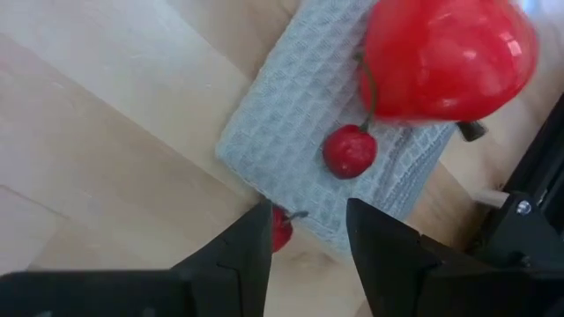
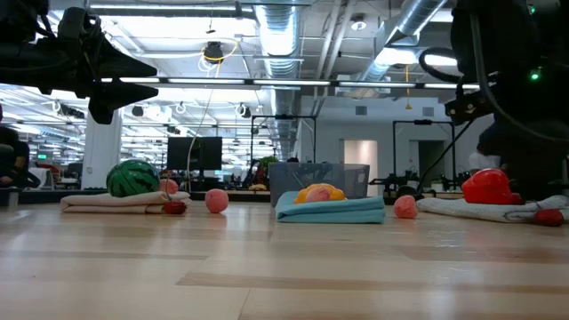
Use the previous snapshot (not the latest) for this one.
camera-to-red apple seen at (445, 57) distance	4 in
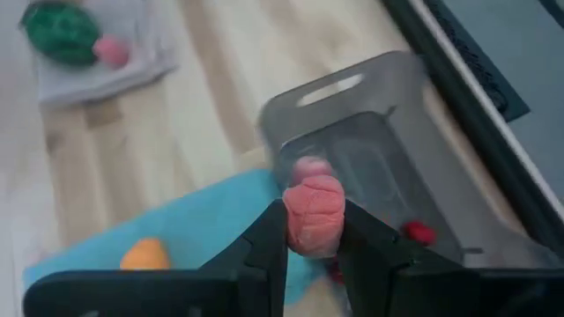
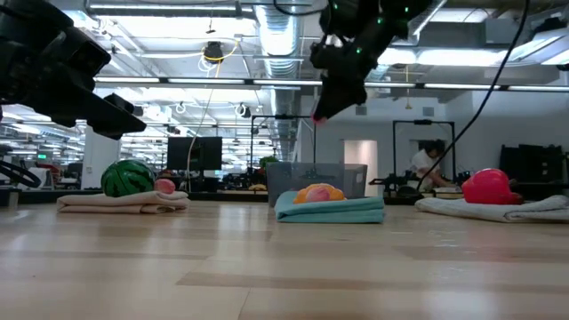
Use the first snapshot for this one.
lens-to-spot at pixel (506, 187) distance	8 in
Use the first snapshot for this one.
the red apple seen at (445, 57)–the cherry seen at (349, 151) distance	2 in
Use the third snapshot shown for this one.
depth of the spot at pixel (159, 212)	10 in
